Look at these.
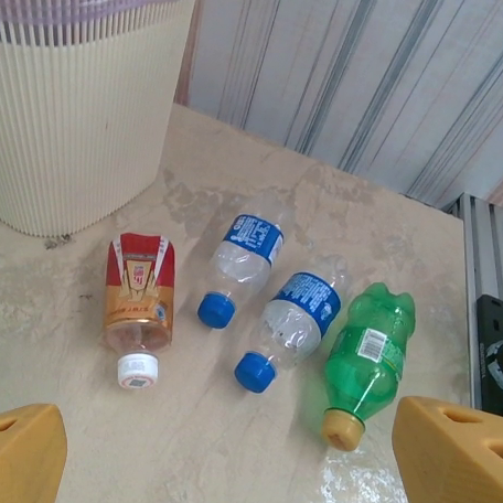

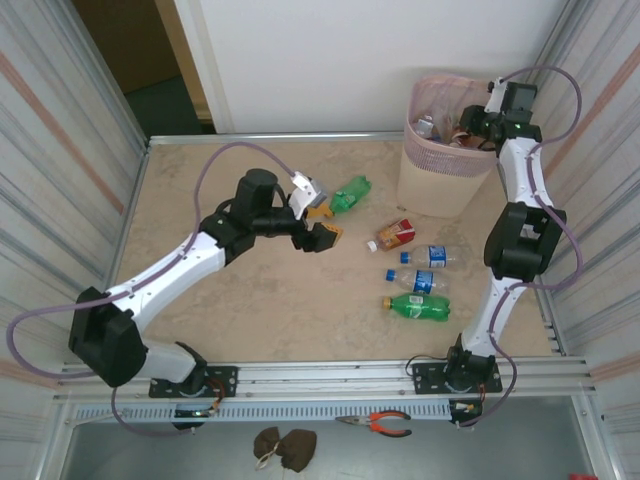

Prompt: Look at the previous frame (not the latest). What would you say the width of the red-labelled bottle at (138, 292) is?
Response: Approx. 5.3 centimetres

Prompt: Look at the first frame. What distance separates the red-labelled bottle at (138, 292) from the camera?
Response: Approx. 34.2 centimetres

